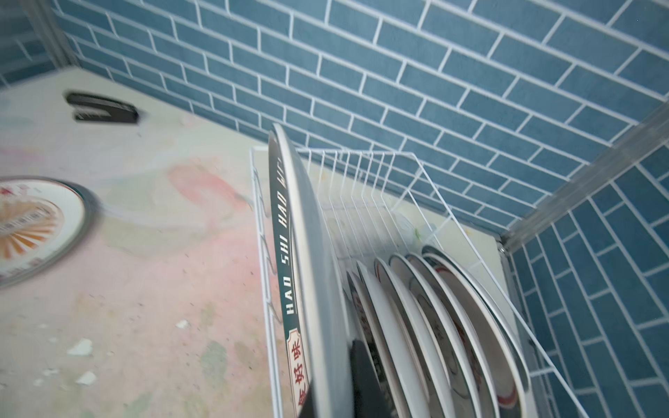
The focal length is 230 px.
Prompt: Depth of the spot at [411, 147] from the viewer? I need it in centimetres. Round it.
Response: 54 centimetres from the camera.

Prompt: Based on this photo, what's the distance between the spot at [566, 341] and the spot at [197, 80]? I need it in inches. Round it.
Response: Roughly 37 inches in a straight line.

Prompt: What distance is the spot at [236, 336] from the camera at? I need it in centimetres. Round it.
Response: The depth is 32 centimetres.

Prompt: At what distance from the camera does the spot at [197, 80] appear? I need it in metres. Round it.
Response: The spot at [197, 80] sits about 0.56 metres away.

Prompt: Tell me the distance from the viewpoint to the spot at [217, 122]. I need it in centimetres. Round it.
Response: 62 centimetres.

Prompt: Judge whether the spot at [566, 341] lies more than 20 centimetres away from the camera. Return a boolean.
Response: true

